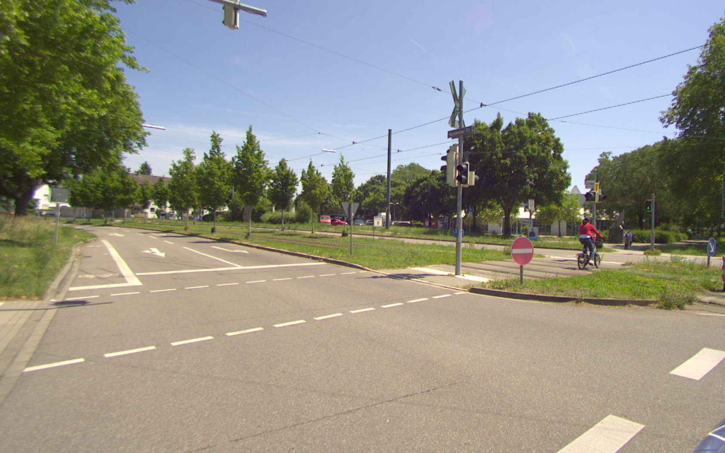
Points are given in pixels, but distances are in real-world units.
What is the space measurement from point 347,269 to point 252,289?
4132 mm

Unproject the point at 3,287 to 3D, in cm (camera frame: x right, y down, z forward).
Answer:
(-667, 108, 824)

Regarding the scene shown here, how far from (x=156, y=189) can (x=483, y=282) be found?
70046 mm

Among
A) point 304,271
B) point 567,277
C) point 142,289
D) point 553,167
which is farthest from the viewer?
point 553,167

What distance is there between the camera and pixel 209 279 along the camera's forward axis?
10.9m

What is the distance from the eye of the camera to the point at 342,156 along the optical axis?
3581 cm

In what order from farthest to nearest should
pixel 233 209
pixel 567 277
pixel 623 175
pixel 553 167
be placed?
pixel 233 209 > pixel 623 175 > pixel 553 167 > pixel 567 277

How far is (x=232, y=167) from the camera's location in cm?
2659

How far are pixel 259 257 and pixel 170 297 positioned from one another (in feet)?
28.7

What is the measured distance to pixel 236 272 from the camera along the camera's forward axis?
1220 cm

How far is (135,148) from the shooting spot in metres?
42.1

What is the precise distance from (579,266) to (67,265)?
53.6 feet

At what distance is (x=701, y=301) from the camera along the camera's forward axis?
27.0 feet

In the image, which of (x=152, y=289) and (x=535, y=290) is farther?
(x=152, y=289)

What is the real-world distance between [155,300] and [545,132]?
1697 inches

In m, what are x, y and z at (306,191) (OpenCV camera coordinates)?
(-5.02, -3.06, 39.26)

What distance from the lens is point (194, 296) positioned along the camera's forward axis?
338 inches

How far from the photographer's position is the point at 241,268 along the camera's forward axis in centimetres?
1338

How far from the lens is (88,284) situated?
10.1 metres

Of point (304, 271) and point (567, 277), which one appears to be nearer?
point (567, 277)

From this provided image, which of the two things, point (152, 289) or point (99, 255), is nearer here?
point (152, 289)

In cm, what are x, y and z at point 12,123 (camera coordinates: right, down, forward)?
(-2004, -572, 2532)

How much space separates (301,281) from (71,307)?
458cm
